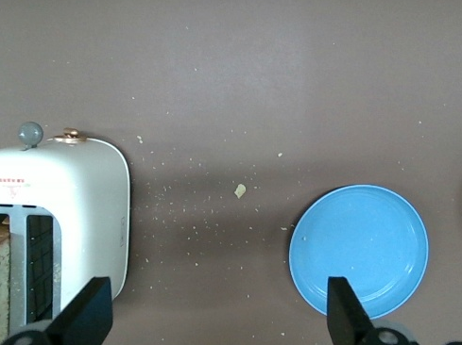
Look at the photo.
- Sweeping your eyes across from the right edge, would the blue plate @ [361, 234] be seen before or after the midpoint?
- Before.
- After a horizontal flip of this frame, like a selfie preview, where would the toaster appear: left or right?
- Right.
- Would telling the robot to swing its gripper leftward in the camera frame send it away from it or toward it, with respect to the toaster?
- Toward it.
